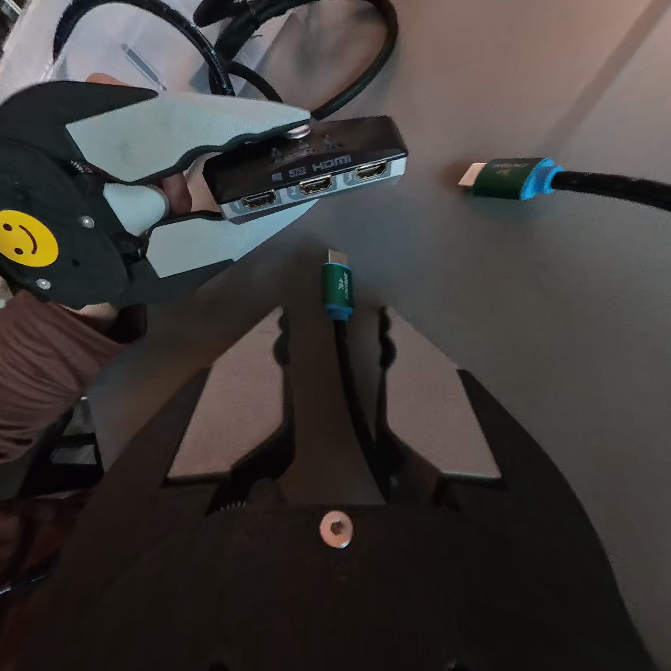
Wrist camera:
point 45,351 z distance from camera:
216 millimetres
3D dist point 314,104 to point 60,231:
191 millimetres
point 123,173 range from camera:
127 millimetres
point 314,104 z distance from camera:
217 millimetres
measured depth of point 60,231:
131 millimetres
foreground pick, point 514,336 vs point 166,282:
point 514,336
